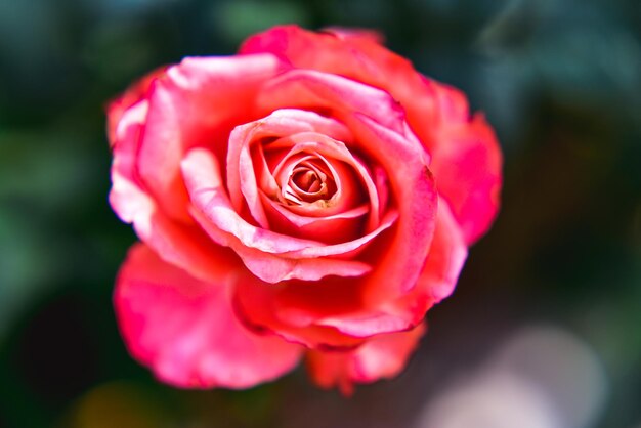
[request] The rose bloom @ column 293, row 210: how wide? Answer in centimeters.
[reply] Around 9.5 centimeters, I'd say.
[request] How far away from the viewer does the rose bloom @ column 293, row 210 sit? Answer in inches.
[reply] Approximately 9.9 inches.
